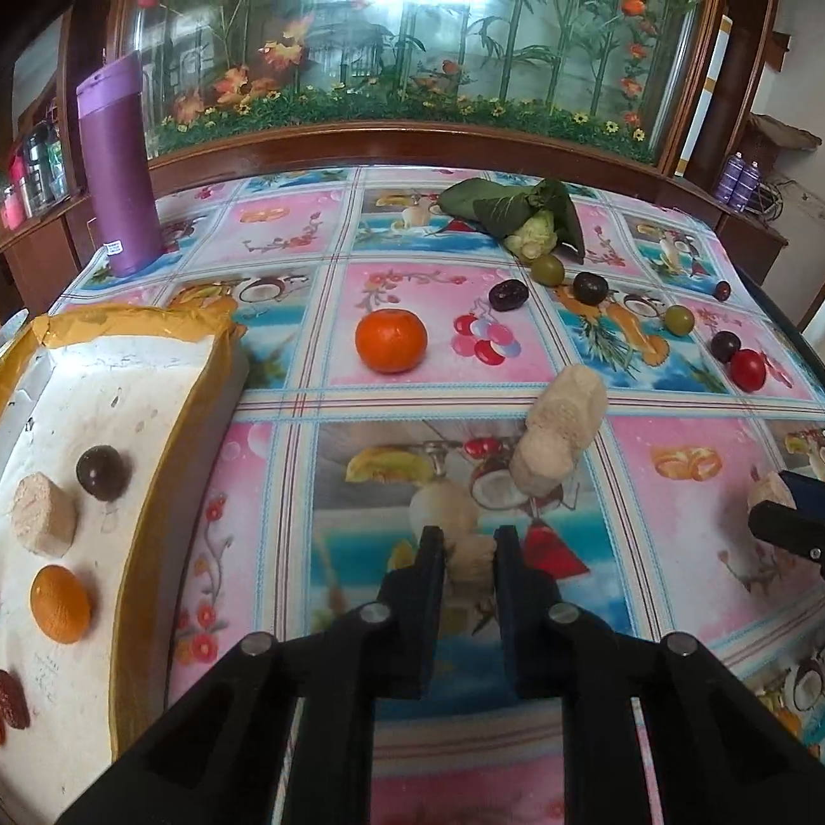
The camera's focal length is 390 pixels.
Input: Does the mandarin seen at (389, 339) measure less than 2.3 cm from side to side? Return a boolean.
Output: False
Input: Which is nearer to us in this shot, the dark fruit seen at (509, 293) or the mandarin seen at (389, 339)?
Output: The mandarin.
